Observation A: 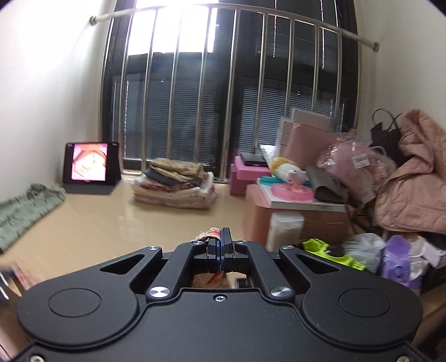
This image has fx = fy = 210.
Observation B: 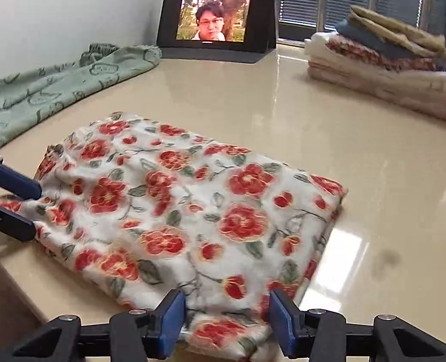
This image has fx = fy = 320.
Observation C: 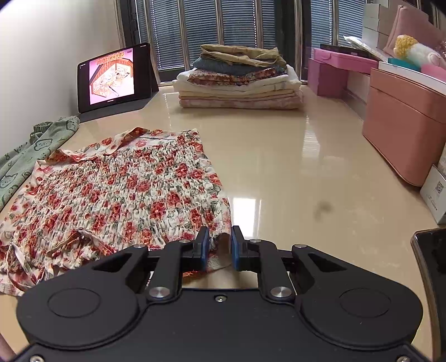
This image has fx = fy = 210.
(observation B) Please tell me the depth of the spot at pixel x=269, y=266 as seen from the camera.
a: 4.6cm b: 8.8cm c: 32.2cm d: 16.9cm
d
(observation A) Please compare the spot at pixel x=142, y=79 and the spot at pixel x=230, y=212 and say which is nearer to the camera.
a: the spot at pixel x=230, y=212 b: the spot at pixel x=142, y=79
a
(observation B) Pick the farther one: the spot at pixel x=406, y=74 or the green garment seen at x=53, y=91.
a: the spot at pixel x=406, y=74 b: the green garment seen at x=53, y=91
b
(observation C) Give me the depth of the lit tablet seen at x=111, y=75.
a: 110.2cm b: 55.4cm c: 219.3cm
b
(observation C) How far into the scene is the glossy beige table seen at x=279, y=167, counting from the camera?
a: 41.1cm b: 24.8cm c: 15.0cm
b
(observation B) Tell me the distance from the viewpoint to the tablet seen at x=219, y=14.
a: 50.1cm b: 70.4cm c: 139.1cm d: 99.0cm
b
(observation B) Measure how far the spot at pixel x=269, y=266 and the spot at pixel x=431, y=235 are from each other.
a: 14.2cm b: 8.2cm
a
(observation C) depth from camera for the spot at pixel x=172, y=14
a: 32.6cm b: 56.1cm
b
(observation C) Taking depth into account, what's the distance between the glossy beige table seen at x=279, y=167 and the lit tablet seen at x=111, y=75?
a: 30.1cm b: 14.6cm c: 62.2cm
c
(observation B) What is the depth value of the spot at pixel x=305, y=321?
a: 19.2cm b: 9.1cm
b
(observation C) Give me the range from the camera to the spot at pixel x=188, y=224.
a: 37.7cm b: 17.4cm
b
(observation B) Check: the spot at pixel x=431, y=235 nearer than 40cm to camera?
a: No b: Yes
b
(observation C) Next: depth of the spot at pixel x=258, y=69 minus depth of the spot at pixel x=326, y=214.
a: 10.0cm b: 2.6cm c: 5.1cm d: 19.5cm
d
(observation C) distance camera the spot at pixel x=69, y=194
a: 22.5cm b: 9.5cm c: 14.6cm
a
